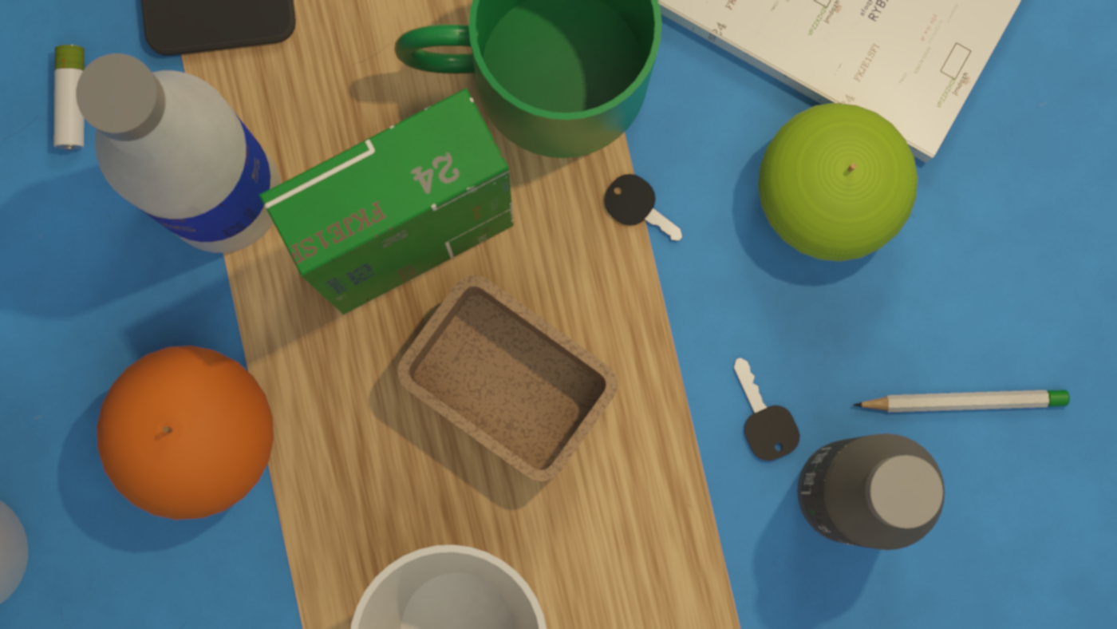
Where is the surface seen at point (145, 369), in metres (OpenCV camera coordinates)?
(-0.189, 0.025, 0.842)

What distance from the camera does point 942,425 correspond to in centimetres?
90.8

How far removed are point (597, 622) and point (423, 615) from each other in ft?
0.277

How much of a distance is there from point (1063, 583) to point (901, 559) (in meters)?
0.081

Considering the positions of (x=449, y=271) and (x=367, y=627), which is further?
(x=449, y=271)

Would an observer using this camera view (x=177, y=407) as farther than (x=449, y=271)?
No

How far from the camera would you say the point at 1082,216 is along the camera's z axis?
91.9cm

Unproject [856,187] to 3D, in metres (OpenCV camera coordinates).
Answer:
(0.137, -0.059, 0.849)

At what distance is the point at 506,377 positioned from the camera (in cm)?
90.4

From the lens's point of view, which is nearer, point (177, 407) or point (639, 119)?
point (177, 407)

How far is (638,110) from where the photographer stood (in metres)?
0.908

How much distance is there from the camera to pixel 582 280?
91.2 centimetres

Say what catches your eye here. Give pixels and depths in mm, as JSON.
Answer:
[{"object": "bottle", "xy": [177, 152], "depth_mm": 739}, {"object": "tray", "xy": [507, 377], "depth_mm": 904}]

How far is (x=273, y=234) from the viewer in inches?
35.91

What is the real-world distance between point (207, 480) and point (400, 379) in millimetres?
101

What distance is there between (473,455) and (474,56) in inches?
7.90

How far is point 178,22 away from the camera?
0.913 metres

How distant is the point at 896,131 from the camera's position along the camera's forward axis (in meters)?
0.869
